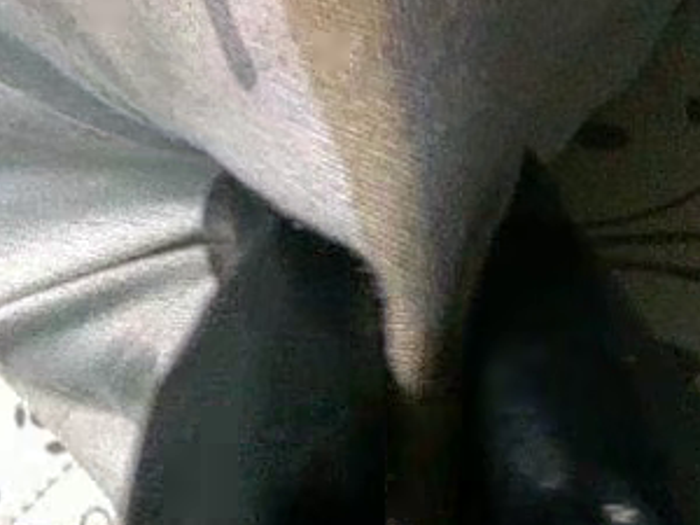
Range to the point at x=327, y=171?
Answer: 6 cm.
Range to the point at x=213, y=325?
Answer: 7 cm.
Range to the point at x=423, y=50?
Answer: 6 cm.
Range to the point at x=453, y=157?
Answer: 6 cm.
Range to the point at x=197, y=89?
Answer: 6 cm.
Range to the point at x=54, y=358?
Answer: 14 cm.
